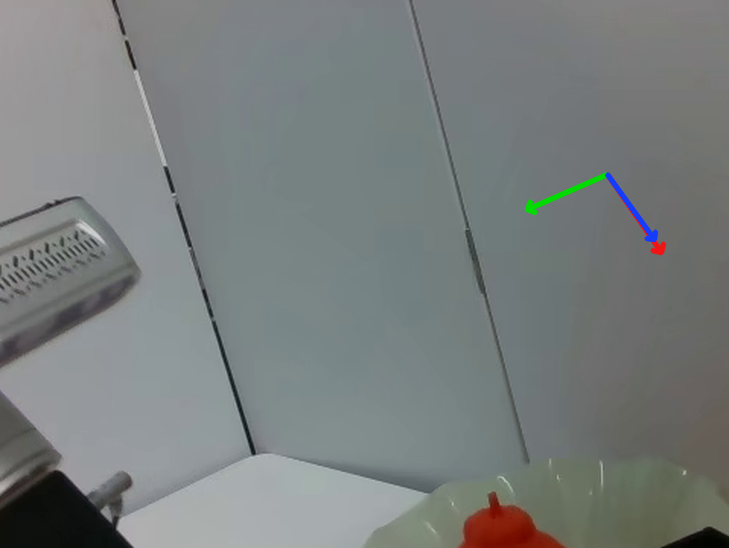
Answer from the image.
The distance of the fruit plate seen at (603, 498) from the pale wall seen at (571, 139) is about 225 mm.
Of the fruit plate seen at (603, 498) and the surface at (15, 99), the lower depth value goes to the fruit plate seen at (603, 498).
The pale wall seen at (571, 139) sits 544 mm from the camera.
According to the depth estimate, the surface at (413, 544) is 568 mm from the camera.
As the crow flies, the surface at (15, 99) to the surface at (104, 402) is 297 mm.
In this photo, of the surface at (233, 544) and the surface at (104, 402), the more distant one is the surface at (104, 402).
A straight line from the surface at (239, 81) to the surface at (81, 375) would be 323 mm long.
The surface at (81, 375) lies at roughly 895 mm from the camera.
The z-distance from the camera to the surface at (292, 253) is 824 mm.
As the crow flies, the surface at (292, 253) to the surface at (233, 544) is 252 mm.
